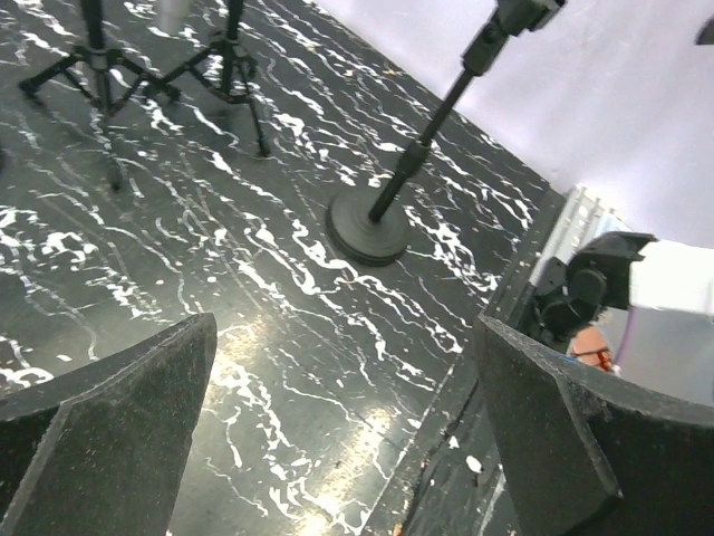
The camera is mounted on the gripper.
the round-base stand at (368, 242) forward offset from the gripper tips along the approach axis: 27.3 centimetres
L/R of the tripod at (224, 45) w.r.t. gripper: Left
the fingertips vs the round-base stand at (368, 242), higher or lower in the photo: Lower
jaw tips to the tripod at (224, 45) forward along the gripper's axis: 41.7 centimetres
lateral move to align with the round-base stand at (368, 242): 2.4 centimetres to the right
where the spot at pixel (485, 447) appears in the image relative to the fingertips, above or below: Below
